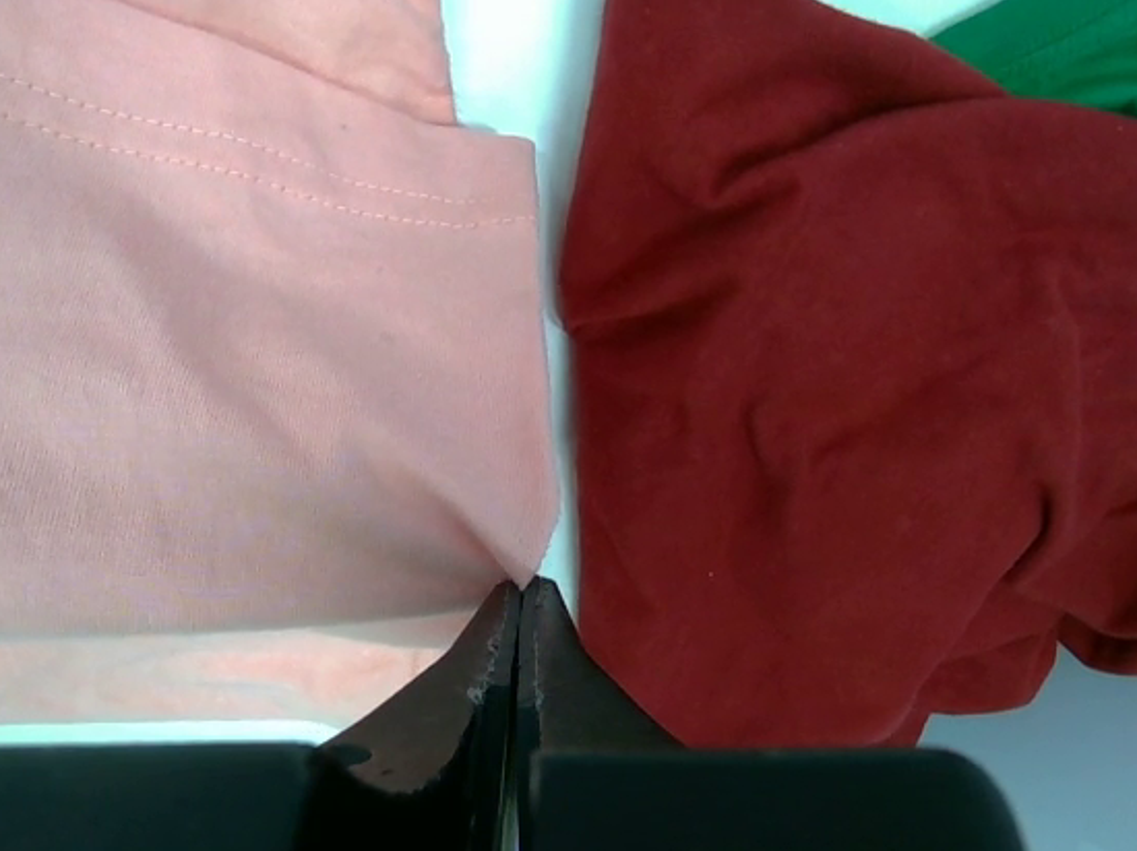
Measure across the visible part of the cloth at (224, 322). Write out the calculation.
Actual size ≈ 14.6 cm
Opposite edges: (224, 38), (224, 715)
Size in the image = 715 - 38 = 677 px
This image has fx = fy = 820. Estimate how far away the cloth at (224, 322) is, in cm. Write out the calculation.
Distance from the camera = focal length × actual size / size in the image = 820 × 14.6 / 677 = 17.7 cm
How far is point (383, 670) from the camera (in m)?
0.193
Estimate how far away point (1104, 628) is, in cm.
30.8
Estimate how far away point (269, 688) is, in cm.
19.2
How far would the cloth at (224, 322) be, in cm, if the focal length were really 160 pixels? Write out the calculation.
Distance from the camera = focal length × actual size / size in the image = 160 × 14.6 / 677 = 3.5 cm
